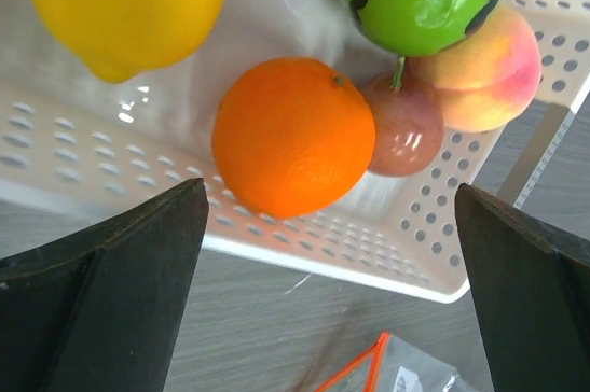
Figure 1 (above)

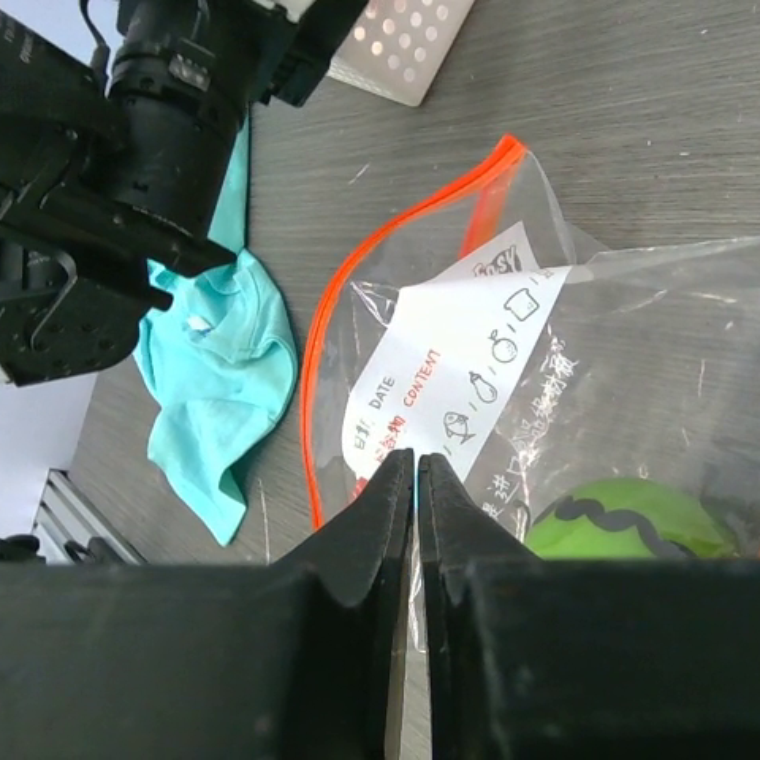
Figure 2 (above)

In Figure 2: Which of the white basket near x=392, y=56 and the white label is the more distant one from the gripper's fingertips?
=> The white basket
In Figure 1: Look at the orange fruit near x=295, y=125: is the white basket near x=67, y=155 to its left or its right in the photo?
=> Left
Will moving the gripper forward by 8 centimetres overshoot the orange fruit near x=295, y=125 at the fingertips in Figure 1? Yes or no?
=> Yes
